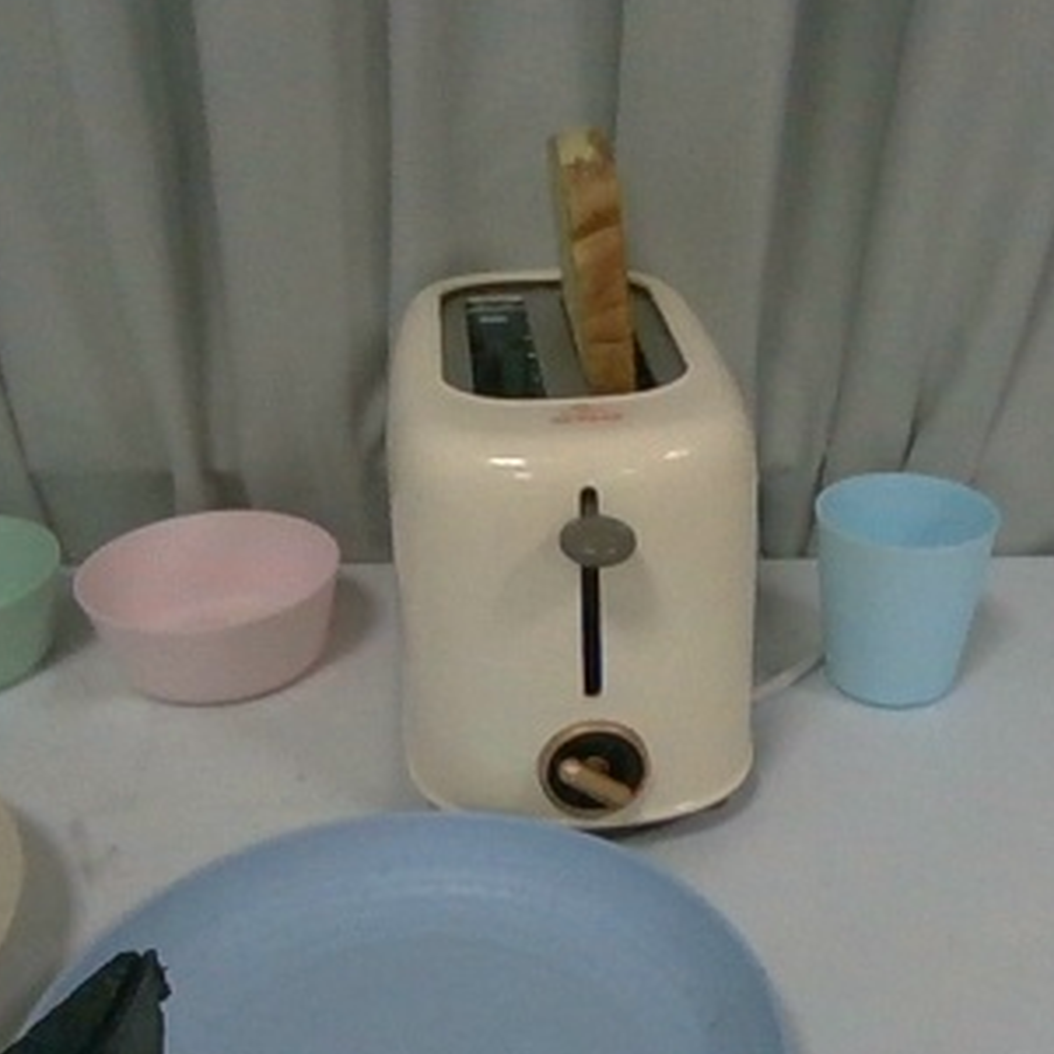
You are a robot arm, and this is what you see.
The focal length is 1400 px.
Operator: Before I do anything, I need to know how wide the blue cup at (891, 551) is.
Robot: Approx. 6.7 centimeters.
Operator: Not the pixel distance, the real one: how far is the blue cup at (891, 551) from the cream toaster at (572, 527)?
Robot: Approx. 17.9 centimeters.
Operator: How long is the blue cup at (891, 551) in actual size?
Robot: Approx. 10.5 centimeters.
